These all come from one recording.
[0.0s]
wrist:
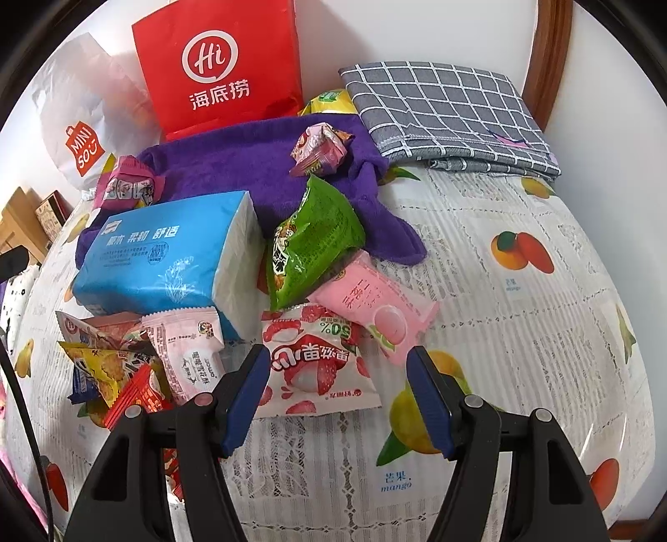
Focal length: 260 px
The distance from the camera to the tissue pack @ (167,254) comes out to 13cm.
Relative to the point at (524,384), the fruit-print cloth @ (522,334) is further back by 2cm.
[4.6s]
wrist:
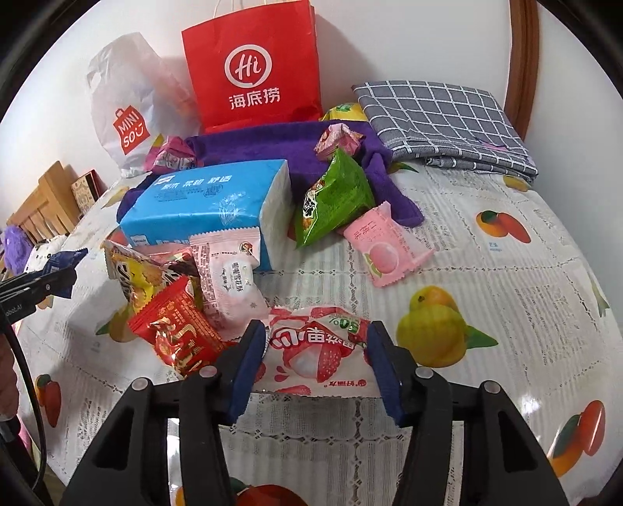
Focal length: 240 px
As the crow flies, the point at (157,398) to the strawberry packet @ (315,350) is 7cm.
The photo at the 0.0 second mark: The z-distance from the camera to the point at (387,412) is 13cm.
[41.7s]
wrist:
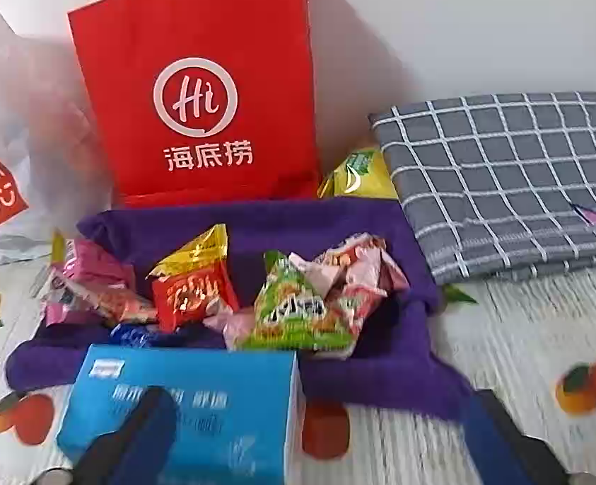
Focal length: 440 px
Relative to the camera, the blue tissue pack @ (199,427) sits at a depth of 23cm.
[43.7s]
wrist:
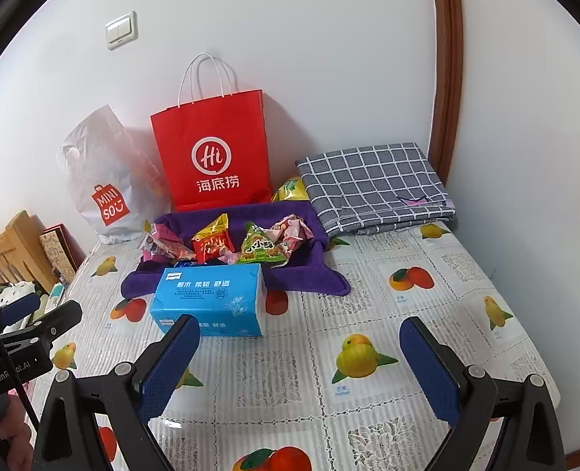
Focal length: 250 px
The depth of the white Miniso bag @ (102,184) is 42cm.
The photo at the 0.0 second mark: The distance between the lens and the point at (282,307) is 16cm.
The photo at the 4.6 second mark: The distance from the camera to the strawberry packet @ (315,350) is 11cm.
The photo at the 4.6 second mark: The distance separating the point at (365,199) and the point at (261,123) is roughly 30cm.
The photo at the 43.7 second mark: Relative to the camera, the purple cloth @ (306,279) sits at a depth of 36cm.
